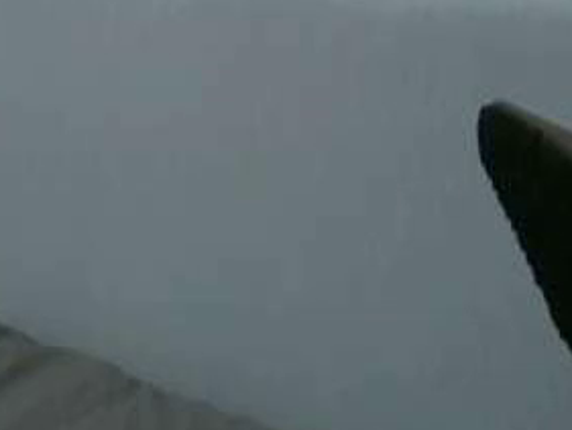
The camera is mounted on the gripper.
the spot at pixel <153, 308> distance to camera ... 734 millimetres.
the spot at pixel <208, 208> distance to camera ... 693 millimetres.
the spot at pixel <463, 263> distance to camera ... 662 millimetres.
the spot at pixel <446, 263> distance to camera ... 665 millimetres.
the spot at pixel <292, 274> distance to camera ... 694 millimetres.
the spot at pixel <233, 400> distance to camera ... 743 millimetres.
